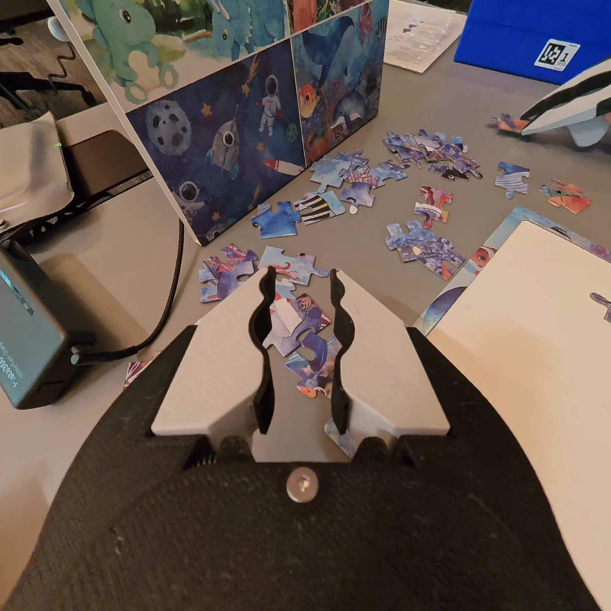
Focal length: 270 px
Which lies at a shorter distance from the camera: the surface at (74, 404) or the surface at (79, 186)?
The surface at (74, 404)

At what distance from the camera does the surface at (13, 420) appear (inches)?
About 7.1 inches

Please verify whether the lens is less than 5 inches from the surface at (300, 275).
No

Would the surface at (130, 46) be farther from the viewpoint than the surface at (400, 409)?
Yes

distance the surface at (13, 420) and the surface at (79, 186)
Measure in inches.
About 9.2 inches

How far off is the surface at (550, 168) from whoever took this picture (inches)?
About 12.2 inches

